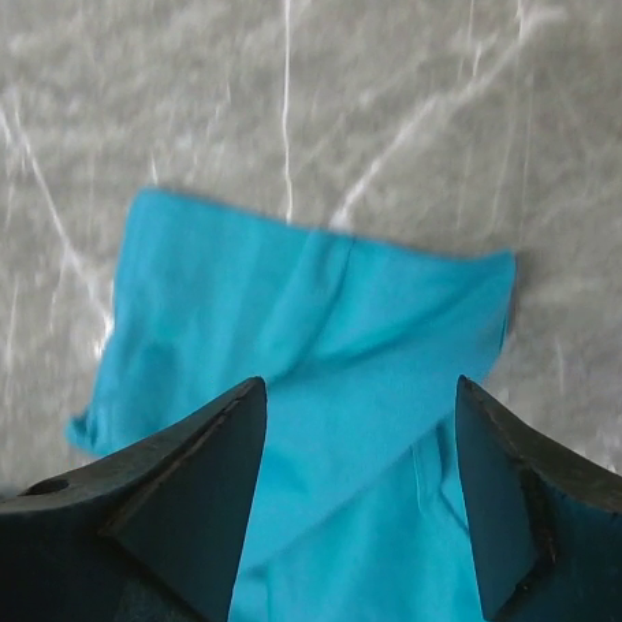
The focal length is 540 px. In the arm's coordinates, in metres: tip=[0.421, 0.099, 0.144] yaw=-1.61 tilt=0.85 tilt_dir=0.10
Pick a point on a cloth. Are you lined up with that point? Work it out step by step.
Cloth: at (361, 331)
Spot straight below the gripper: (402, 356)
Offset right in the picture ≈ -0.021 m
Offset up in the picture ≈ 0.011 m
Picture right, in the arm's axes = (cos(yaw), sin(yaw)) = (cos(-1.61), sin(-1.61)) = (-0.039, -0.999)
Picture up, in the arm's axes = (-sin(yaw), cos(yaw)) = (0.999, -0.039)
Move = offset right × picture right + offset up × picture up = -0.021 × (-0.039, -0.999) + 0.011 × (0.999, -0.039) = (0.012, 0.021) m
Target = tip + move = (0.421, 0.099) + (0.012, 0.021) = (0.433, 0.120) m
Distance to move = √(0.012² + 0.021²) = 0.024 m
Lined up (within 0.02 m)? 0.024 ≥ 0.02, so no
